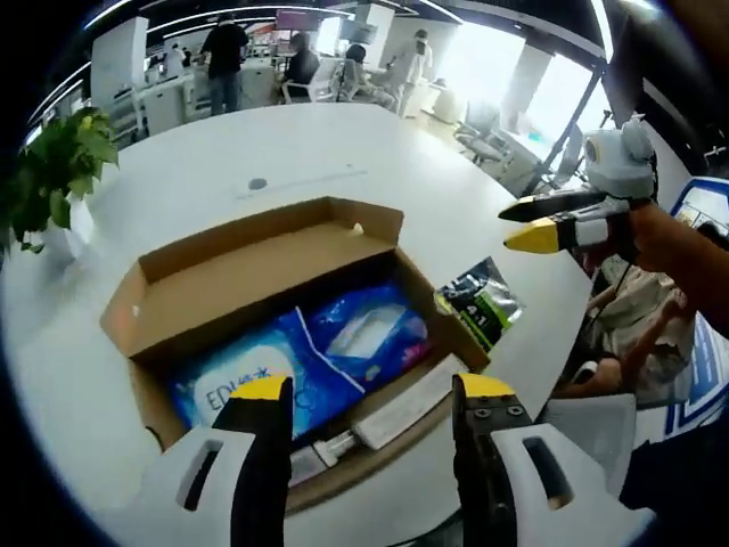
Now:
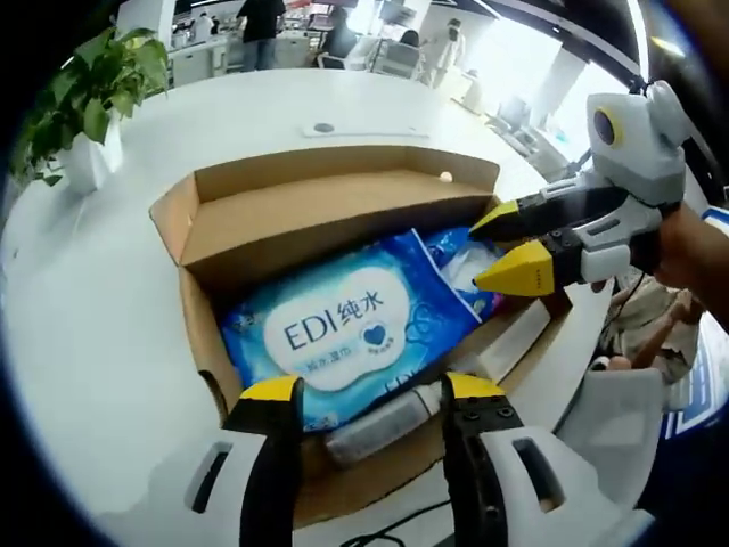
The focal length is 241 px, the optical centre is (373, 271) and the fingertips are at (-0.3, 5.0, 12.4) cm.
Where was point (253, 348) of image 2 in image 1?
[188, 406]
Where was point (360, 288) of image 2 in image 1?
[256, 363]
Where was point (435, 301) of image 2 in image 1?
[318, 373]
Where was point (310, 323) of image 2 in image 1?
[222, 390]
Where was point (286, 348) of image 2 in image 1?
[209, 408]
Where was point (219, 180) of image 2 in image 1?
[160, 263]
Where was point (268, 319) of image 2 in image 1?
[196, 386]
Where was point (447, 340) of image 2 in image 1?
[330, 407]
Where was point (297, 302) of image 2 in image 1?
[214, 373]
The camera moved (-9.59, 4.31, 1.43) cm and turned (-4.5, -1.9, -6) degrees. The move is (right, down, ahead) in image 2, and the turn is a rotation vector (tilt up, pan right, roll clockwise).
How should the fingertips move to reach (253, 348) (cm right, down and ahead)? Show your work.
In image 1: (188, 406)
Lens distortion: too large to triangulate
Depth ~ 15.2 cm
Right of the camera ~ -8.7 cm
Down from the camera ~ 5.5 cm
From the fingertips = (right, down, depth) - fingertips = (-8.7, 5.5, 15.2) - (-0.3, 5.0, 12.4) = (-8.4, 0.5, 2.8) cm
Between the fingers? no
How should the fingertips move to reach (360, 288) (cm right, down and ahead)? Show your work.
In image 1: (256, 363)
Lens distortion: too large to triangulate
Depth ~ 17.7 cm
Right of the camera = (x - centre x) * depth / focal length = (360 - 373) * 17.7 / 241 = -1.0 cm
Down from the camera = (y - centre y) * depth / focal length = (288 - 271) * 17.7 / 241 = 1.2 cm
From the fingertips = (right, down, depth) - fingertips = (-1.0, 1.2, 17.7) - (-0.3, 5.0, 12.4) = (-0.7, -3.8, 5.3) cm
Between the fingers? no
